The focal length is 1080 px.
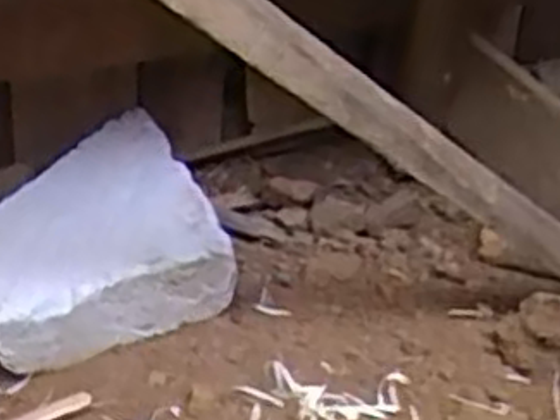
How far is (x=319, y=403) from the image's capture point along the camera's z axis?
2.574 feet

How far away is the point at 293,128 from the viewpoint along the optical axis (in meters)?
1.060

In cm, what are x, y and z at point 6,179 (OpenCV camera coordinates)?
(-26.2, -2.9, 102.9)

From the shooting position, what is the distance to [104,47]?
37.83 inches

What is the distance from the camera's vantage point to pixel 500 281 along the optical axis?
0.949 meters

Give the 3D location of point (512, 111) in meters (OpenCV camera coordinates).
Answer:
(0.200, -0.086, 0.937)

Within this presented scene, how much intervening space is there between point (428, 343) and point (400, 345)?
0.071 feet

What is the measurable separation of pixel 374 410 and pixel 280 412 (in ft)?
0.222

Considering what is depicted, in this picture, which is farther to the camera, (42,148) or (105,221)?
(42,148)

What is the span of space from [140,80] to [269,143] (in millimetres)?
157

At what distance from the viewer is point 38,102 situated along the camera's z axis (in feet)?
3.166

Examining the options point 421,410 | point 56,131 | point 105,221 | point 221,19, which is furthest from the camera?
point 56,131

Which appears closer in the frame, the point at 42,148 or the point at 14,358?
the point at 14,358

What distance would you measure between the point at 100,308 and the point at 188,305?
7.4 cm

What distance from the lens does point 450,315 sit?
890 mm

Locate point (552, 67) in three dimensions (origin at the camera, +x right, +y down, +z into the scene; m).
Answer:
(0.288, -0.151, 1.149)

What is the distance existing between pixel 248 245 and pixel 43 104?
22.4cm

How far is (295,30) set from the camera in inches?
23.95

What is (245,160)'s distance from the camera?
110.0 centimetres

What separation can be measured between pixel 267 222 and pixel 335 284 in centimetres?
9.7

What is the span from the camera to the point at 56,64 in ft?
3.101

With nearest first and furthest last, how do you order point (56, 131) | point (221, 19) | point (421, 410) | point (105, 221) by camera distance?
1. point (221, 19)
2. point (421, 410)
3. point (105, 221)
4. point (56, 131)

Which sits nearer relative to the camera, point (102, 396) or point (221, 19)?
point (221, 19)
